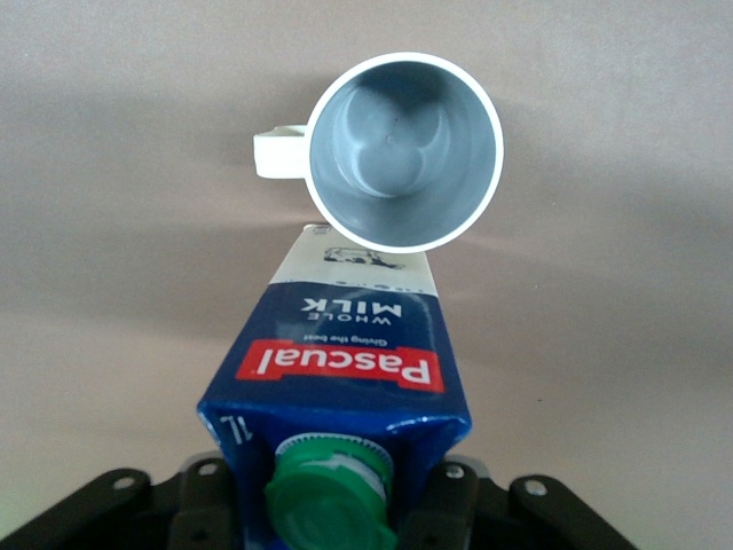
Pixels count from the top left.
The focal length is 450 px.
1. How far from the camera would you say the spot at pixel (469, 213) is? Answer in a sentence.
The photo places the spot at pixel (469, 213) at a depth of 194 millimeters.
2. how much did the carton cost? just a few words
can't tell from the photo
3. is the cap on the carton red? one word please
no
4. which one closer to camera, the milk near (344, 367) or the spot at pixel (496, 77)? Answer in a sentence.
Between the milk near (344, 367) and the spot at pixel (496, 77), the lens is nearest to the milk near (344, 367).
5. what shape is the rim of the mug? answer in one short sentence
the rim is round.
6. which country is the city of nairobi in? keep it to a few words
it's in kenya
